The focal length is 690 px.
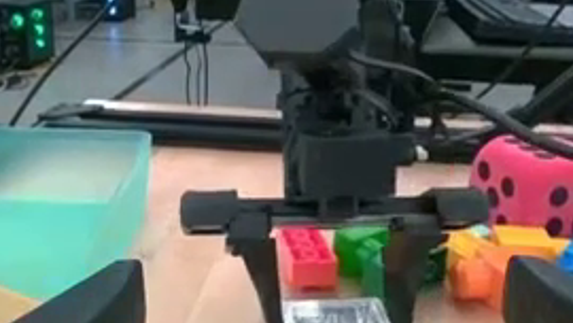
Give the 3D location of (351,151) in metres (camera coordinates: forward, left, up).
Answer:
(0.367, -0.034, 0.005)

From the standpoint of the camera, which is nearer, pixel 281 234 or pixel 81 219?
pixel 281 234

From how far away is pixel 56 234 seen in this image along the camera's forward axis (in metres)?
0.552

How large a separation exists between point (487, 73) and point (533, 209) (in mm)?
568

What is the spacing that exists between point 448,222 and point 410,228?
22mm

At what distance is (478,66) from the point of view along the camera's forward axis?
1051mm

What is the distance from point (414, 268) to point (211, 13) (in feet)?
2.808

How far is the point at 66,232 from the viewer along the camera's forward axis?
557mm

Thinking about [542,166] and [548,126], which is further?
[548,126]

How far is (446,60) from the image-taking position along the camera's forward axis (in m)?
1.054

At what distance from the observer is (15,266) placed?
0.501m

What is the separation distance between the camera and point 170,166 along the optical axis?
71.6 centimetres

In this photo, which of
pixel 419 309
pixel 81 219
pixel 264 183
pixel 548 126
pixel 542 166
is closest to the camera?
pixel 419 309

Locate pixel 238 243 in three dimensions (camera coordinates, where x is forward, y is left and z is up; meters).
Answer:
(0.398, 0.028, -0.047)

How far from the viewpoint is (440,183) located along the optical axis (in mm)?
689

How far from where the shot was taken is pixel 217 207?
0.418m

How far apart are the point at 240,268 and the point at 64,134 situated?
0.217 meters

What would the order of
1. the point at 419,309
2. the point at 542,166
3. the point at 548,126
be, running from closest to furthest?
1. the point at 419,309
2. the point at 542,166
3. the point at 548,126

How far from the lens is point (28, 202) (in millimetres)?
606

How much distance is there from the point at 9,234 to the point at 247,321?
0.230 meters

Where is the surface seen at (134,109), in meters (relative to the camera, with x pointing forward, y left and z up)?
(0.856, 0.191, 0.065)
